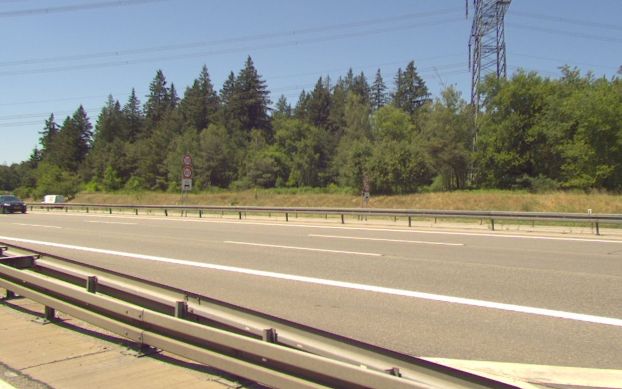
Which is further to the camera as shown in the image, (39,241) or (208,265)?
(39,241)

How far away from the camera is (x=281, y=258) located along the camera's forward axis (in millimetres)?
13345

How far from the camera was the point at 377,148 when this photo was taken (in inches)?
2813

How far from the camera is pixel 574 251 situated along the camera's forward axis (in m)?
14.4

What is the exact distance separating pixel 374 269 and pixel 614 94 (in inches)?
2143

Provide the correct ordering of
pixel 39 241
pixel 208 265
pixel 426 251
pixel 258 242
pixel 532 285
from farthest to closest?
pixel 39 241 → pixel 258 242 → pixel 426 251 → pixel 208 265 → pixel 532 285

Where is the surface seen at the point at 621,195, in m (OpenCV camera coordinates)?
(31.55, 0.09, 58.01)

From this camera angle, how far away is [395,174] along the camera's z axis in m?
68.0

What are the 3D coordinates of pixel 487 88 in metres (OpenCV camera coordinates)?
(22.28, -12.90, 71.75)

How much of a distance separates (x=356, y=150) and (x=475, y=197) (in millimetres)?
18253

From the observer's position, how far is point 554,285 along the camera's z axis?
913cm

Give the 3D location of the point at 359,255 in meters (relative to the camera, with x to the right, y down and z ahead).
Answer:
(1.16, 1.41, 13.60)

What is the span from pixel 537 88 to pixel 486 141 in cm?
825

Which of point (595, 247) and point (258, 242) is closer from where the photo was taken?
point (595, 247)

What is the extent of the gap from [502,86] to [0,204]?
180 ft

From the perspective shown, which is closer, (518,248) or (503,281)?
(503,281)

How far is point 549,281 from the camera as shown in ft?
31.3

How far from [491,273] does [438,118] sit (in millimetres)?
62976

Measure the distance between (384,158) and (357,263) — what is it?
57938 mm

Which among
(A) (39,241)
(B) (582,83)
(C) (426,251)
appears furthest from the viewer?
(B) (582,83)

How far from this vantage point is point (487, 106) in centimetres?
7081

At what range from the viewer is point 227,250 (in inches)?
600

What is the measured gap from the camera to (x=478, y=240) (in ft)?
58.5
